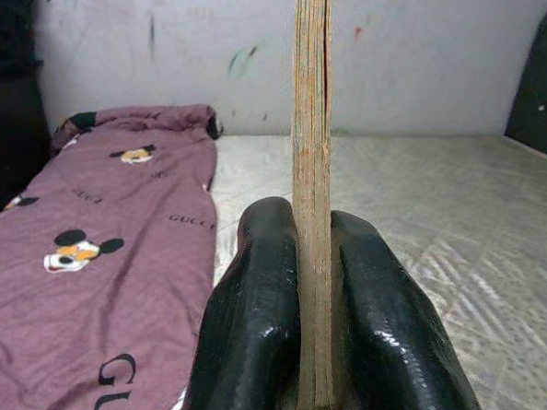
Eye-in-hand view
[request] What's the range from the camera to the thin book at pixel column 312, row 161?
[A] 8.5 cm
[B] 17.0 cm
[reply] A
[request] Compared to the spot at column 304, row 204, how much farther from the lens is the spot at column 497, row 292?
[A] 98.9 cm
[B] 164.0 cm
[C] 59.6 cm
[reply] C
[request] Give the depth of the spot at column 158, row 286 relative to the camera.
[A] 35.6 cm
[B] 62.1 cm
[C] 189.0 cm
[D] 108.3 cm
[reply] B
[request] What's the camera's distance to the spot at column 211, row 146?
[A] 81.3 cm
[B] 190.5 cm
[C] 124.5 cm
[D] 53.1 cm
[reply] C
[request] Depth-wise, the spot at column 217, row 150 or the spot at column 277, row 206: which comes first?
[A] the spot at column 217, row 150
[B] the spot at column 277, row 206
[reply] B
[request] what depth is the spot at column 423, row 202 at
[A] 51.0 cm
[B] 378.4 cm
[C] 194.0 cm
[D] 99.4 cm
[reply] D
[request] How long would a straight line from the spot at column 217, row 150 to the thin book at pixel column 312, row 161 be?
[A] 123.1 cm
[B] 57.9 cm
[reply] A
